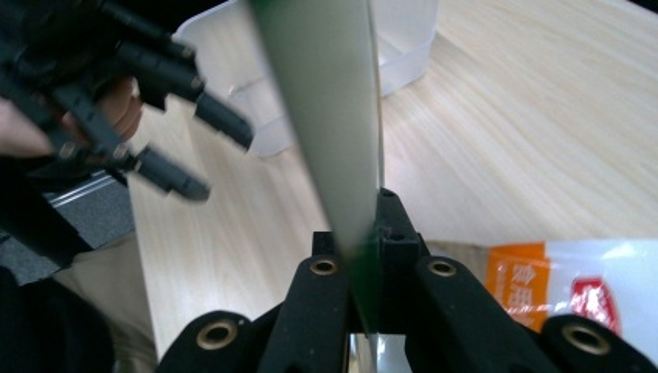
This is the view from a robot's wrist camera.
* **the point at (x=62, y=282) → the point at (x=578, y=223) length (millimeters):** 540
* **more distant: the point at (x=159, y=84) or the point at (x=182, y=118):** point at (x=182, y=118)
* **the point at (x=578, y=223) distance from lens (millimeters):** 263
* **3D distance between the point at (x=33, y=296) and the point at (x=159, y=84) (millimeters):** 329
